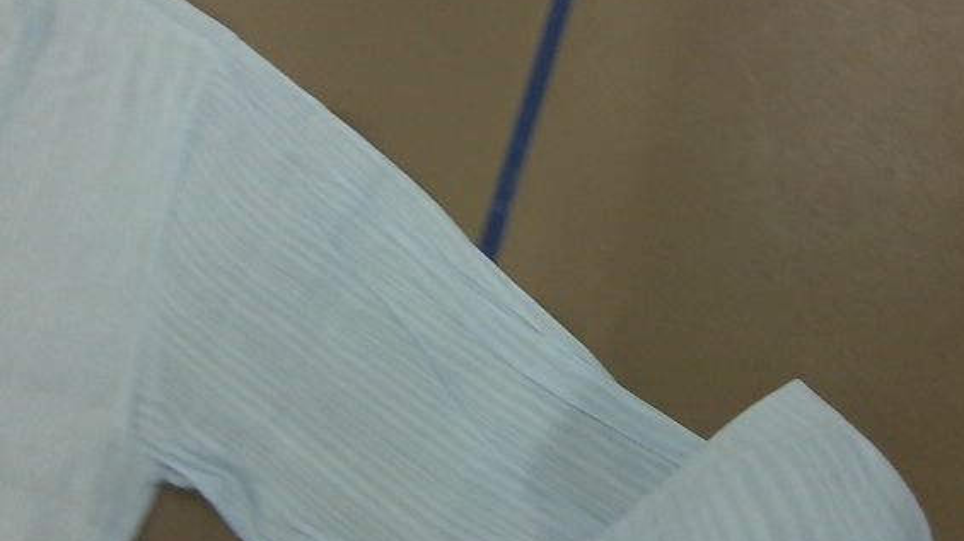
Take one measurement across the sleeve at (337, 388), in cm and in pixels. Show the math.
Actual span: about 15.9 cm
Opposite edges: (224, 516), (468, 242)
Span in the image = sqrt((468 - 224)^2 + (516 - 242)^2) = 367 px
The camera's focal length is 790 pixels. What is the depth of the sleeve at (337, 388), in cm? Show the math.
Distance from the camera = focal length * actual span / span in the image = 790 * 15.9 / 367 = 34.2 cm
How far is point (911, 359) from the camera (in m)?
0.299
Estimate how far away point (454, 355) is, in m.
0.338
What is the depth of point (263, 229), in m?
0.375
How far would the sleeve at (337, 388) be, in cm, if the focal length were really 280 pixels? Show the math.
Distance from the camera = focal length * actual span / span in the image = 280 * 15.9 / 367 = 12.1 cm
